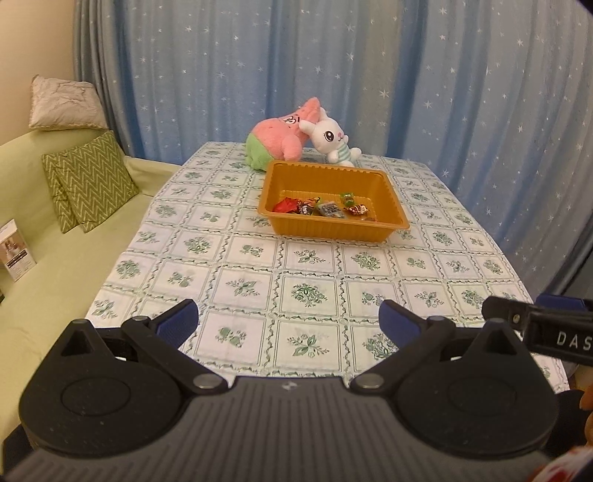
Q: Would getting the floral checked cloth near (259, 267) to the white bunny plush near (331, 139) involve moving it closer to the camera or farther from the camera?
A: farther
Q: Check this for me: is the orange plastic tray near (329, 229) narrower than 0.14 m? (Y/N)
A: N.
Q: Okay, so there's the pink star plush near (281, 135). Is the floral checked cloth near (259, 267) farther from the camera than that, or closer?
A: closer
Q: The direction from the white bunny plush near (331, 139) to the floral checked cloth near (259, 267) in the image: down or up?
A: down
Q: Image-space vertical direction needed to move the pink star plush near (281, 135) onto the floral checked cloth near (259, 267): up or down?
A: down
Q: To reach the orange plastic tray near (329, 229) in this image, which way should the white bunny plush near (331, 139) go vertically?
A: down
